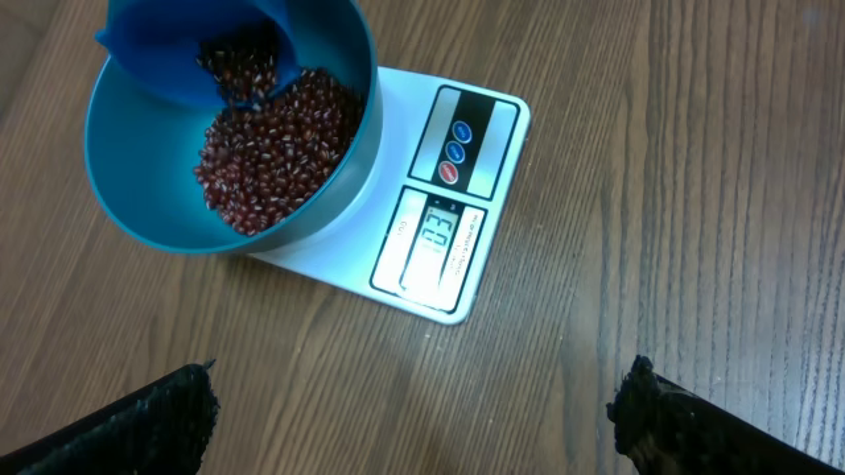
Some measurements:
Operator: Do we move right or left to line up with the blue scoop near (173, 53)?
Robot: Left.
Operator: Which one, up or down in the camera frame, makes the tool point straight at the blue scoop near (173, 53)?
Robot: Up.
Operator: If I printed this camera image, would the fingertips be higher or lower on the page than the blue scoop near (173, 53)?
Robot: Lower.
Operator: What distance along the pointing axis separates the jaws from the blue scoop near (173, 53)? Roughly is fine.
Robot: 0.20 m.
